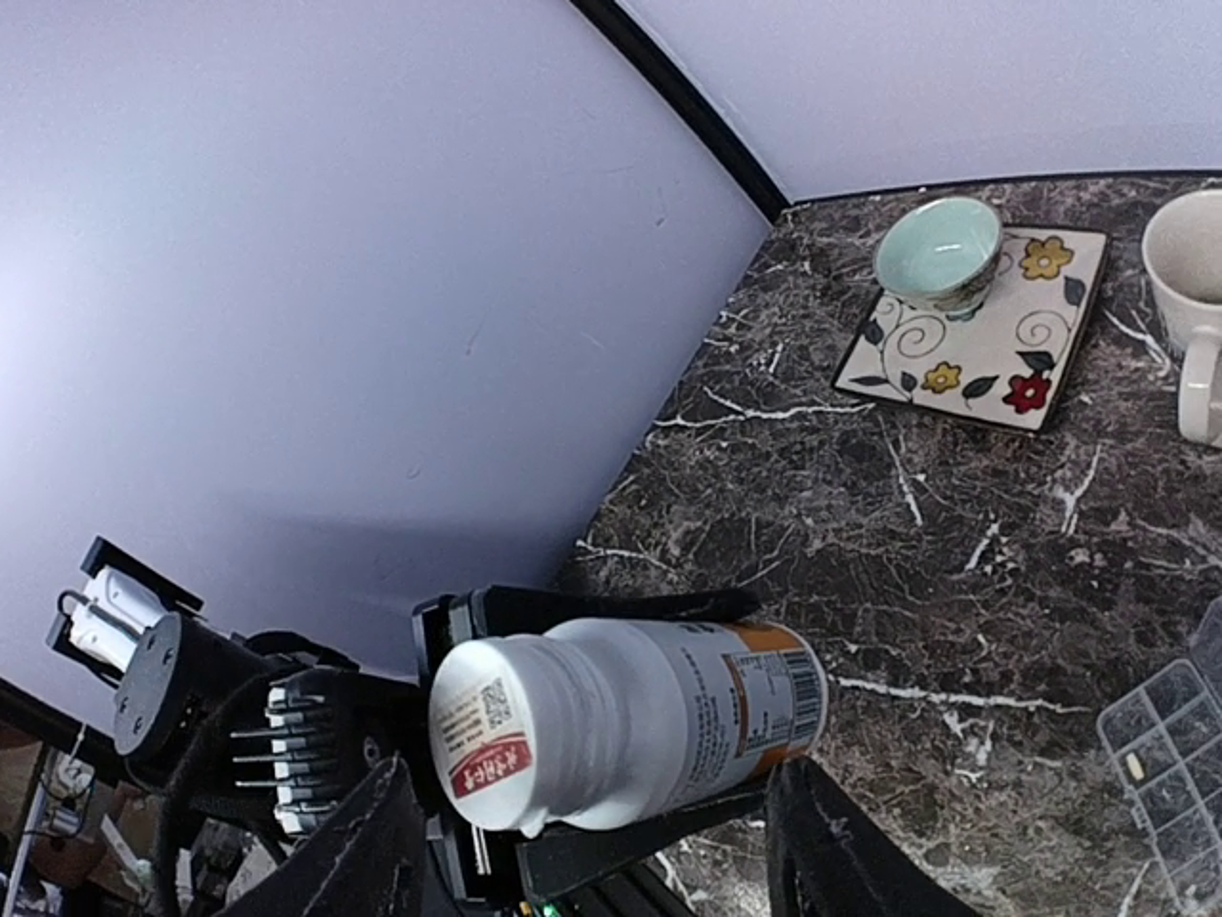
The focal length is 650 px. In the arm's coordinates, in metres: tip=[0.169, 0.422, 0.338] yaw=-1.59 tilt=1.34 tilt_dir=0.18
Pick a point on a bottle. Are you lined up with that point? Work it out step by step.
Bottle: pixel (596, 725)
Spot straight below the gripper: (998, 880)
Offset right in the picture ≈ -0.009 m
Offset up in the picture ≈ 0.019 m
Picture right, in the arm's axes = (cos(yaw), sin(yaw)) = (cos(-1.59), sin(-1.59)) = (-0.019, -1.000)
Picture up, in the arm's axes = (-sin(yaw), cos(yaw)) = (1.000, -0.019)
Move = offset right × picture right + offset up × picture up = -0.009 × (-0.019, -1.000) + 0.019 × (1.000, -0.019) = (0.019, 0.009) m
Goal = tip + move = (0.169, 0.422) + (0.019, 0.009) = (0.188, 0.431) m
Distance to move = √(0.019² + 0.009²) = 0.021 m
Lined up (within 0.02 m)? 0.021 ≥ 0.02, so no
